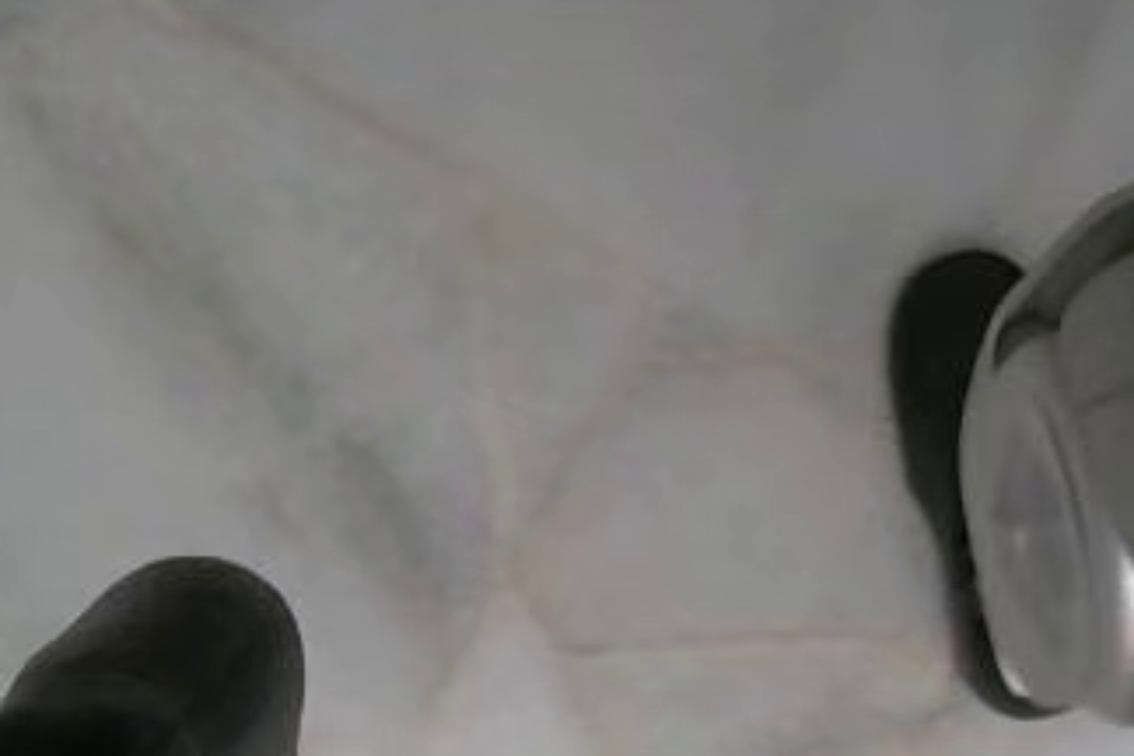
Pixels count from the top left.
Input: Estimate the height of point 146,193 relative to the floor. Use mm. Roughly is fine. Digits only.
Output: 0
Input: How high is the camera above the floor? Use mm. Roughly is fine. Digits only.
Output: 581
